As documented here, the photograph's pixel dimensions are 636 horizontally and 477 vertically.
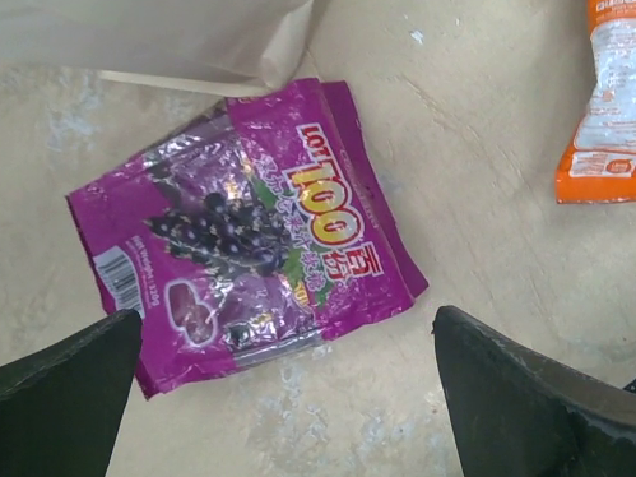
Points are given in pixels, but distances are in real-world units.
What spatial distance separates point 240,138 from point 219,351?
111 mm

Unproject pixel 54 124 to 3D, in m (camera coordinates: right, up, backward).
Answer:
(-0.179, 0.077, -0.332)

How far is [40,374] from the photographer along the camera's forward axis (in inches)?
3.66

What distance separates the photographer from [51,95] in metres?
0.329

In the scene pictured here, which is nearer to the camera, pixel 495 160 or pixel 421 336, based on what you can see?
pixel 495 160

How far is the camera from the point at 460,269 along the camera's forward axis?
0.964ft

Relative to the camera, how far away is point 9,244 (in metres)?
0.353

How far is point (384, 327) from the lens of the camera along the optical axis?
12.12 inches

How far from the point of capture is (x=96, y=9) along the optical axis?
17.5 centimetres

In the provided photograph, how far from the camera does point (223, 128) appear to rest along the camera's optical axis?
25.0 centimetres

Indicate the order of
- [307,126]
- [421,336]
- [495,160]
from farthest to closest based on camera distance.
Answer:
[421,336] > [495,160] > [307,126]

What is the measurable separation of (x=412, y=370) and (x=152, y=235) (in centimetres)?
17.5

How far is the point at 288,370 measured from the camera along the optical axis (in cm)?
32.5

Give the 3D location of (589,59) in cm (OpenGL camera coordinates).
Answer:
(14.6, 9.6, -26.4)

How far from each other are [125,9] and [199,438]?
0.910ft

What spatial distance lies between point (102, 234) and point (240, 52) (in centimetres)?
12.4

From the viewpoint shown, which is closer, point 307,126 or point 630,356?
point 307,126

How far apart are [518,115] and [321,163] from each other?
118mm

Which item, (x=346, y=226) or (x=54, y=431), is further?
(x=346, y=226)

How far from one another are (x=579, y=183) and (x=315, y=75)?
0.514 feet

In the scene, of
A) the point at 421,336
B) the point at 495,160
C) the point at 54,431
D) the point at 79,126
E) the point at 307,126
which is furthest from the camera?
the point at 79,126

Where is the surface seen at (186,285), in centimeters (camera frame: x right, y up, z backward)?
(-7.1, -2.5, -26.7)

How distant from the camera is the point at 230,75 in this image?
271 millimetres
